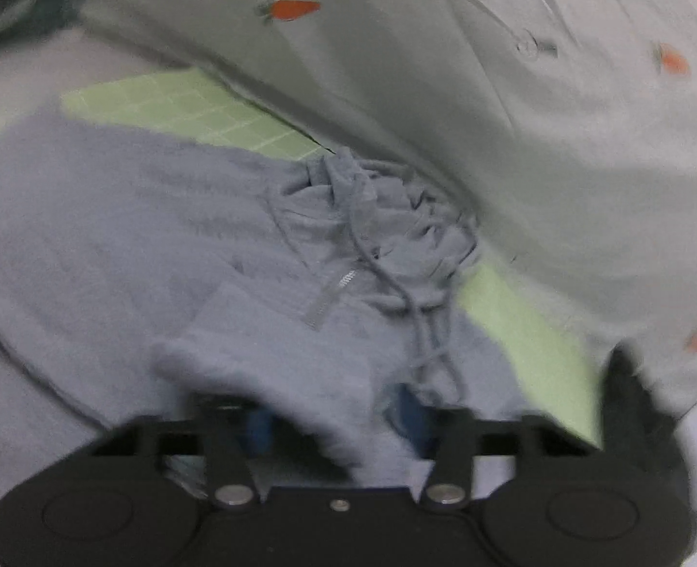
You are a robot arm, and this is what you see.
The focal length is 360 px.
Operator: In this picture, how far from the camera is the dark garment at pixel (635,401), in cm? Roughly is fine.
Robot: 34 cm
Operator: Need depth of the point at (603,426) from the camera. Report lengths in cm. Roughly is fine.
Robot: 34 cm
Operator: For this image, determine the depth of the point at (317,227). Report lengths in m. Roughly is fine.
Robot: 0.27 m
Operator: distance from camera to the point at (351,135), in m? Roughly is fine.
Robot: 0.42 m
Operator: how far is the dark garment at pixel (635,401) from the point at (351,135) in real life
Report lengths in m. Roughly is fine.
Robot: 0.51 m
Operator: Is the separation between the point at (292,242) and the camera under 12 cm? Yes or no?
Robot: No
